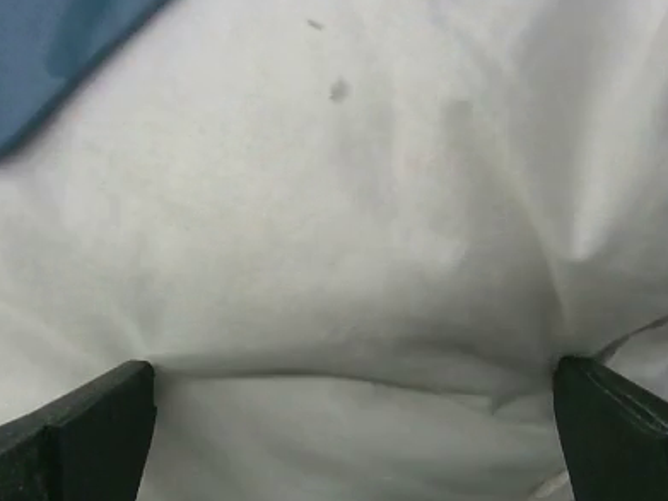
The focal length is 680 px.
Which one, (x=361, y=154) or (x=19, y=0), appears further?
(x=19, y=0)

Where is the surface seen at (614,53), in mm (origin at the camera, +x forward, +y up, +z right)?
(119, 35, 50)

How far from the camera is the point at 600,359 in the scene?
0.139 meters

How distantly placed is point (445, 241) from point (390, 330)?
21 mm

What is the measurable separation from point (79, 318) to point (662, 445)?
12.0cm

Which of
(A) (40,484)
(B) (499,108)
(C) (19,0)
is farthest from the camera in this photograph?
(C) (19,0)

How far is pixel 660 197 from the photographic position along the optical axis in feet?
0.381

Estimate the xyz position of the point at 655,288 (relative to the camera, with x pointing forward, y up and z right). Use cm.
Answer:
(12.4, -0.7, 6.1)

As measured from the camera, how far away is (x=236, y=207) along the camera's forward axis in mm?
136

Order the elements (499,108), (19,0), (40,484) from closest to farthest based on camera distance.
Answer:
(40,484)
(499,108)
(19,0)

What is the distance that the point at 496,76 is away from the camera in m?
0.119

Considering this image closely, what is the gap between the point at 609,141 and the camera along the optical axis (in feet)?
0.389

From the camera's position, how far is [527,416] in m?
0.142

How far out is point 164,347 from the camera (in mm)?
145

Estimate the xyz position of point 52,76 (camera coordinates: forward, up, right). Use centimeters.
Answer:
(14.8, 3.7, -5.9)

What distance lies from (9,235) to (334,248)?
73mm

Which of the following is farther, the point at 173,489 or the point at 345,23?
the point at 173,489

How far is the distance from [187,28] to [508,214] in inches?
2.97

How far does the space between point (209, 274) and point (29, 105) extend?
0.054 metres

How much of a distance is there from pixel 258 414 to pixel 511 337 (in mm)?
57

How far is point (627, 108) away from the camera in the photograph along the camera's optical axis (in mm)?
117

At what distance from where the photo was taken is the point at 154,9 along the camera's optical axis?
14.4 centimetres

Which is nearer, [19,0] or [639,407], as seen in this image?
[639,407]
